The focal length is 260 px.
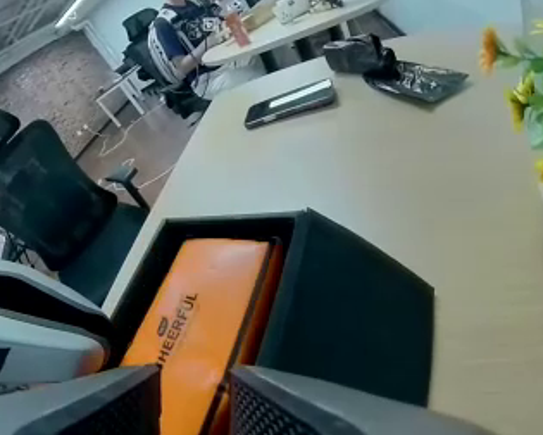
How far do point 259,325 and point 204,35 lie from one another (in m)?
1.772

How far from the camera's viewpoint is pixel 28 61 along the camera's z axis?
3201mm

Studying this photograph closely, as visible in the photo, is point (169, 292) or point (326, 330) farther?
point (169, 292)

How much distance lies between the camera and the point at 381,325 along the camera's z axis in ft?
0.481

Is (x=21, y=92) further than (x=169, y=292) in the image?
Yes

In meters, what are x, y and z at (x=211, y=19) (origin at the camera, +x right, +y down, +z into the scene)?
(-0.282, -1.153, 1.304)

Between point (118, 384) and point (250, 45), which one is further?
point (250, 45)

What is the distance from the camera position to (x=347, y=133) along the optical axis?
1.181ft

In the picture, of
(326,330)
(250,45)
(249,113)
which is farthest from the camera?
(250,45)

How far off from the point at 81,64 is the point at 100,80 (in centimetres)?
52.0

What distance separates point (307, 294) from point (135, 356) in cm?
11.5

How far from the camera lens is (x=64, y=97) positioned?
3.822m

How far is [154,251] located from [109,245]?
96.8 cm

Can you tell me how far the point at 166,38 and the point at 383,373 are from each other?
1.879 metres

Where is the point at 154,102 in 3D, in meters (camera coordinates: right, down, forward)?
(-2.166, -2.301, 4.525)

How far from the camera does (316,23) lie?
0.877 m

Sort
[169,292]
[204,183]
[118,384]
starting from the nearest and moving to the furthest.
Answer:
[118,384] < [169,292] < [204,183]

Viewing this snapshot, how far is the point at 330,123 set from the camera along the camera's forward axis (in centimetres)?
39.0

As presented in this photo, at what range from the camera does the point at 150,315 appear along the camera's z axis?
0.154 metres

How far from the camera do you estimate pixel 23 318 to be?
86 millimetres

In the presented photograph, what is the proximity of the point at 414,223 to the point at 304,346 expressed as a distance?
0.175 m

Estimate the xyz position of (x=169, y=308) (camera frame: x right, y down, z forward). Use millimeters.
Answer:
(-64, 59, 153)

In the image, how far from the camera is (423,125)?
0.318 meters
